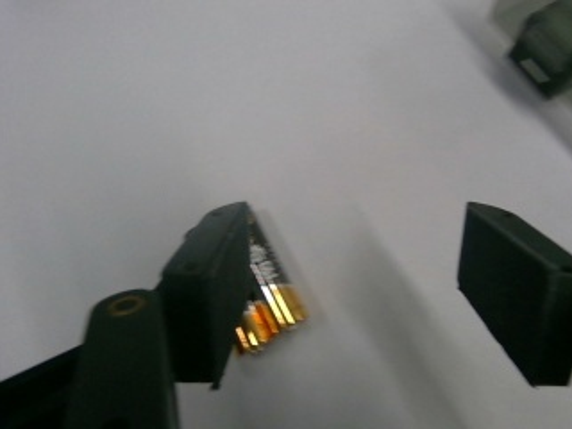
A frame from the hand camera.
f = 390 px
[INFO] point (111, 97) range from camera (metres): 0.18
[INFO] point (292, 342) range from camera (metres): 0.14
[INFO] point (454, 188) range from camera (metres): 0.15
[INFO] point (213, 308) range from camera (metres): 0.07
